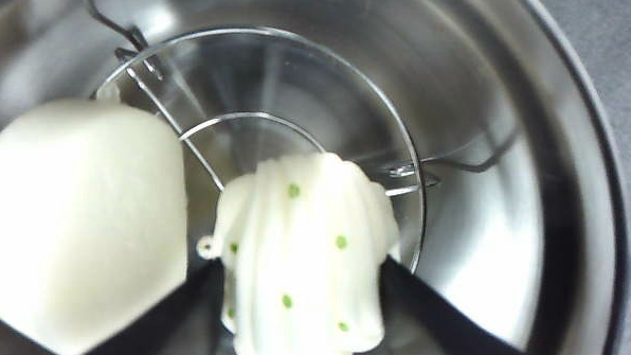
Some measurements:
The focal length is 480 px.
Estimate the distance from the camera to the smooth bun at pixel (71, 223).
Looks like 107 mm.
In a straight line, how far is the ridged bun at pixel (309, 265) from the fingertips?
My estimate: 15 mm.
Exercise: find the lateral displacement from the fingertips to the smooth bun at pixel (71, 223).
52 mm left, roughly.
